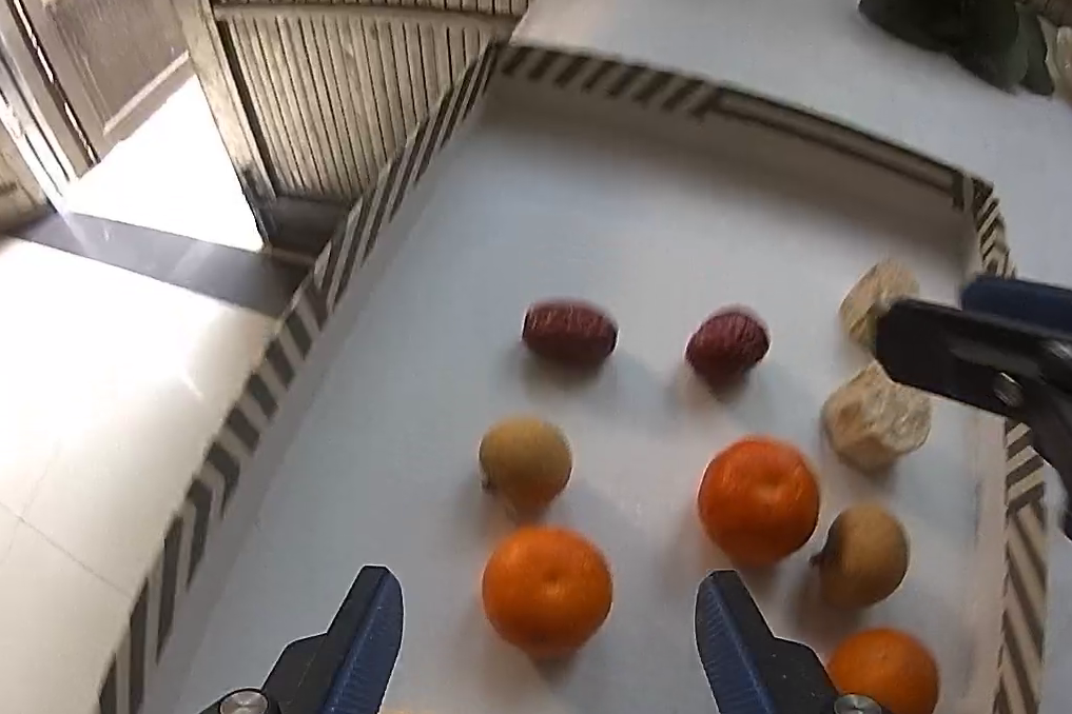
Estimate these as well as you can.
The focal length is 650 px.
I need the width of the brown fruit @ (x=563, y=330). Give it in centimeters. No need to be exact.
About 2 centimeters.

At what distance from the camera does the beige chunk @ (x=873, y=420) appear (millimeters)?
About 178 millimeters.

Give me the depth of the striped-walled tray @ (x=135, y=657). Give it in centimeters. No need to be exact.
About 13 centimeters.

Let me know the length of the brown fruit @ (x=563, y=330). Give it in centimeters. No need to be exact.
About 3 centimeters.

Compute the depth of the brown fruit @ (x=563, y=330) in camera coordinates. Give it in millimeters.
About 194 millimeters.

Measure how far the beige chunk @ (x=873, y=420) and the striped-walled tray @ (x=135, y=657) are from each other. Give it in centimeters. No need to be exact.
About 21 centimeters.

